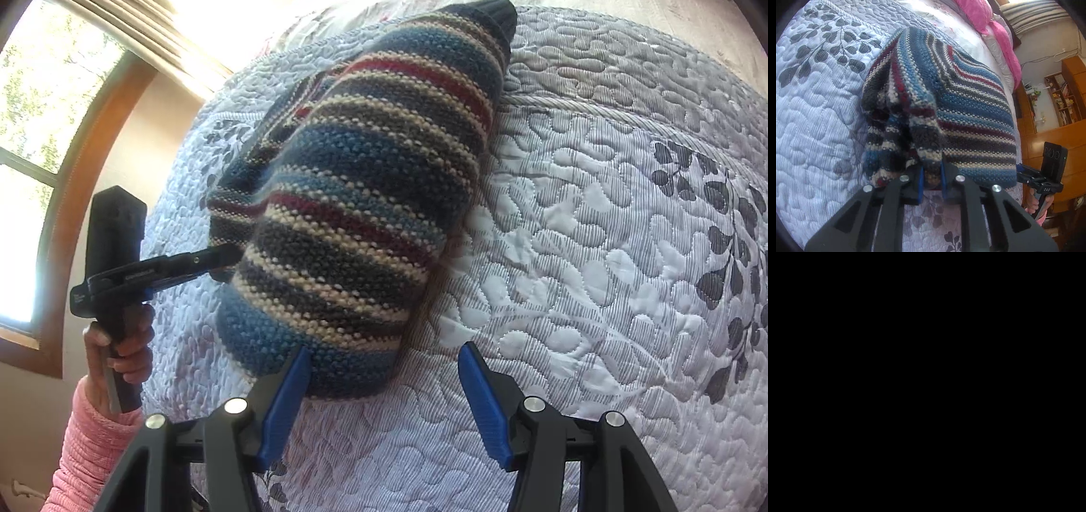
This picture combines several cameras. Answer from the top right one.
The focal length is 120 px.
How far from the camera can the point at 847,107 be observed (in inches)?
4.47

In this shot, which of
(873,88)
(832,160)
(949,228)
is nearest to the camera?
(832,160)

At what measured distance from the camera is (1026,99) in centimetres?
160.0

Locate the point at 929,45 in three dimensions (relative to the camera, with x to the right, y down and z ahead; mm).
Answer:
(-4, -124, 149)

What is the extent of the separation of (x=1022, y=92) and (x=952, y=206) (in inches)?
94.24

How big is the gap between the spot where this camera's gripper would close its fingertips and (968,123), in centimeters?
6.2

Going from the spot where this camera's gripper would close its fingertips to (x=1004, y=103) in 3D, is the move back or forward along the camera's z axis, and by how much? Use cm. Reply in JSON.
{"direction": "forward", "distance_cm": 4.2}

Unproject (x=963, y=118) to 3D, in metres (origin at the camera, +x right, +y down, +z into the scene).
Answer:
(0.039, -0.011, 0.141)

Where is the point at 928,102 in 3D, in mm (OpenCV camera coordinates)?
(-3, -23, 103)

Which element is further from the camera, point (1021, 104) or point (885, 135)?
point (1021, 104)

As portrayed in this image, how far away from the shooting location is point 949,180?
8.0 centimetres

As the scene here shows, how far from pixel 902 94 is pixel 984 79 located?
0.490 ft

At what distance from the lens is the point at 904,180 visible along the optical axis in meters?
0.076

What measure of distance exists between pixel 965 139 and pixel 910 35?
0.170m

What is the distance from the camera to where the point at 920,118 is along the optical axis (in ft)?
0.350

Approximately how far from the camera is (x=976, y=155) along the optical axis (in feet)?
0.452

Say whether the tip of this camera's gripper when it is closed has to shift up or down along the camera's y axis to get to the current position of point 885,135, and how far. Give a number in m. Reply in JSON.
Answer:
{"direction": "up", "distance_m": 0.027}

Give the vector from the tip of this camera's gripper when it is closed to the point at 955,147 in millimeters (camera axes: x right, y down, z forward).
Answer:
(29, -12, 6)

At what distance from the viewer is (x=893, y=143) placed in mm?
117

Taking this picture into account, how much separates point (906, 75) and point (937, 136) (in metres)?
0.067

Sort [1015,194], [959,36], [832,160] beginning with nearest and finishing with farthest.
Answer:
1. [832,160]
2. [959,36]
3. [1015,194]

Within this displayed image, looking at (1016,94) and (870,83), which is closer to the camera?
(870,83)

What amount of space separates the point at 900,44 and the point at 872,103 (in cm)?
8.7

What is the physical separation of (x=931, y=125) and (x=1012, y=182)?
14.7 centimetres

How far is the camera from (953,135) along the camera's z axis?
13.7cm

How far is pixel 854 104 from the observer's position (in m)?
0.121

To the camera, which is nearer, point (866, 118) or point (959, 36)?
point (866, 118)
